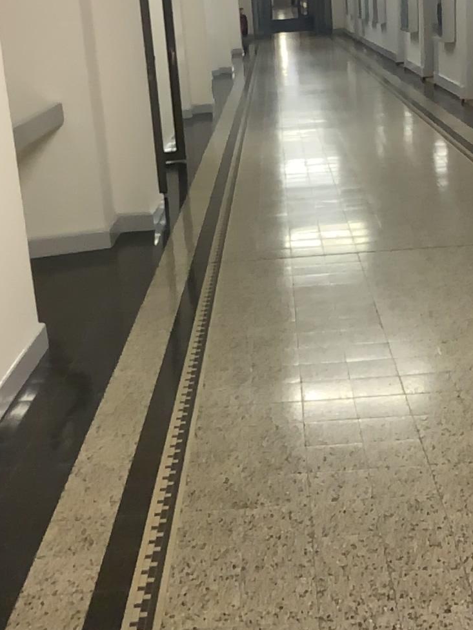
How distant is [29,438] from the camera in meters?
3.85

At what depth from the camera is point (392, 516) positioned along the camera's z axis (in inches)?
122

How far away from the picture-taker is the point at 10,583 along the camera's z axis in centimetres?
293

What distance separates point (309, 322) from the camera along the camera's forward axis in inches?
191

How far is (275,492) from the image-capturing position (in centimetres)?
330

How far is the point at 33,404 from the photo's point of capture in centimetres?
416
